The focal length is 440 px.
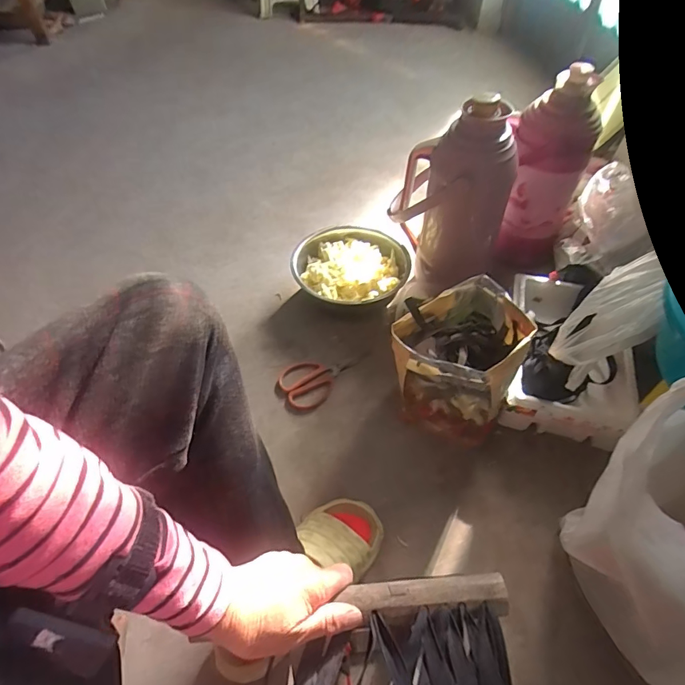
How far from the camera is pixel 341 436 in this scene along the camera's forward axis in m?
0.772

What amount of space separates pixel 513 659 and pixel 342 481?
1.053 feet

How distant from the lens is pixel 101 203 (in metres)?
1.106

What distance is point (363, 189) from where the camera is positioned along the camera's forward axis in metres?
1.174

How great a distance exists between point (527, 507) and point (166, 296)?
617 mm

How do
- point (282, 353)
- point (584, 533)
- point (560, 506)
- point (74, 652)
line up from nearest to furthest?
point (74, 652)
point (584, 533)
point (560, 506)
point (282, 353)

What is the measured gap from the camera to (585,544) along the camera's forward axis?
0.578 metres

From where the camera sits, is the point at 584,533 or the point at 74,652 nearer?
the point at 74,652

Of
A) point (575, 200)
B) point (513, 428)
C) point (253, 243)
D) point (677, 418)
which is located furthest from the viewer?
point (253, 243)

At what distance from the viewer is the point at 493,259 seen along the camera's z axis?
977 millimetres

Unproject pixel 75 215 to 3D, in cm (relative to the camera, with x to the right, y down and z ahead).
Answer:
(-70.2, -33.4, 116.1)

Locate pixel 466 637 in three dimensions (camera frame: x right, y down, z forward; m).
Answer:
(0.103, 0.243, 0.365)

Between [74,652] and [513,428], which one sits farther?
[513,428]

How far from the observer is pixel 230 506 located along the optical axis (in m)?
0.429

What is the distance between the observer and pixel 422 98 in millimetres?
1461

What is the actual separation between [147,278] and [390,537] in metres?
0.507

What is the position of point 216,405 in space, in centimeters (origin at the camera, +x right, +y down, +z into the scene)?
(-11.6, 5.8, 40.5)

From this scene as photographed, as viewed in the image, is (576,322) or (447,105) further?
(447,105)

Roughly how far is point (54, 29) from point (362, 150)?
1777mm

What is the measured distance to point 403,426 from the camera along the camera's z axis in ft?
2.514

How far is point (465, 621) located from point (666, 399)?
27.7 centimetres

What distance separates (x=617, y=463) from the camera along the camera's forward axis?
477mm

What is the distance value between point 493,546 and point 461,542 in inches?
1.85
